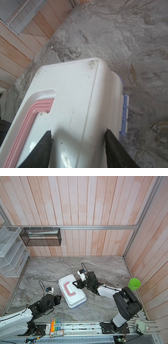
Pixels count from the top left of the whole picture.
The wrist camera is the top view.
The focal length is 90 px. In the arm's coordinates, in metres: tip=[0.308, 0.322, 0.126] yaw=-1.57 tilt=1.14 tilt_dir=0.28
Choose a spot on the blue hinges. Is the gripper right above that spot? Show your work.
Blue hinges: pixel (124, 113)
Going straight down, the gripper lands at: (75, 136)
Gap right in the image ≈ 0.047 m
Gap up in the image ≈ 0.028 m
Image right, in the arm's axes = (cos(yaw), sin(yaw)) = (cos(-1.57), sin(-1.57)) = (0.001, -1.000)
Image up, in the arm's axes = (-sin(yaw), cos(yaw)) = (1.000, 0.001)
Move = gap right · image right + gap up · image up = 0.047 · (0.001, -1.000) + 0.028 · (1.000, 0.001) = (0.028, -0.047) m
Target = tip + move = (0.308, 0.322) + (0.028, -0.047) = (0.336, 0.275) m
Distance to move = √(0.028² + (-0.047)²) = 0.055 m
Lined up (within 0.02 m)? 0.055 ≥ 0.02, so no
